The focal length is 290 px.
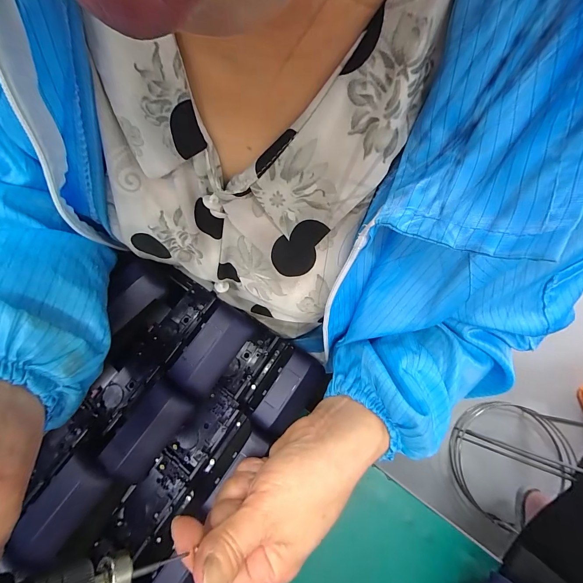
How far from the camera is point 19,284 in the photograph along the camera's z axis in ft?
0.561

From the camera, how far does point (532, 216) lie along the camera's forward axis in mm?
112

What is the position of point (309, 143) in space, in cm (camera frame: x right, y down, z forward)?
(0.9, -7.7, 15.3)

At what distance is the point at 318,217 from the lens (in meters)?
0.188

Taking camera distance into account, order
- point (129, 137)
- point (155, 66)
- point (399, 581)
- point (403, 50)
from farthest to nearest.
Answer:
point (399, 581)
point (129, 137)
point (155, 66)
point (403, 50)

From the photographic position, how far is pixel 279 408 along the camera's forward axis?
10.60 inches

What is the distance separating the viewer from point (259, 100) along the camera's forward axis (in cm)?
15.1

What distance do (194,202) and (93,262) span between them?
0.096 metres

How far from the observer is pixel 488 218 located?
123 mm

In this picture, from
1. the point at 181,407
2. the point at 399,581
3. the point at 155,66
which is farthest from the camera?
the point at 399,581

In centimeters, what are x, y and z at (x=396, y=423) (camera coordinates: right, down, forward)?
(7.5, 9.4, 20.9)

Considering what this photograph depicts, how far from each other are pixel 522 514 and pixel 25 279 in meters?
1.172

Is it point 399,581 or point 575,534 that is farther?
point 575,534

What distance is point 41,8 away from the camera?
4.65 inches

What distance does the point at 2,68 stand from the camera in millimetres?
119

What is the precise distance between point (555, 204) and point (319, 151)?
104 mm

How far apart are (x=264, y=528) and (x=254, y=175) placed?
206 millimetres

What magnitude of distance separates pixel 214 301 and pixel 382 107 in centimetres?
22.6

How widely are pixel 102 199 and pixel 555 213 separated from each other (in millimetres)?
257

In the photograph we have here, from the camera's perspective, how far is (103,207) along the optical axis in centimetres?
21.6

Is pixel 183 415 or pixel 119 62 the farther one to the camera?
pixel 183 415

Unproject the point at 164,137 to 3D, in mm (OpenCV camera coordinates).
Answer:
(-71, -86, 163)

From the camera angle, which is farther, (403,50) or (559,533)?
(559,533)
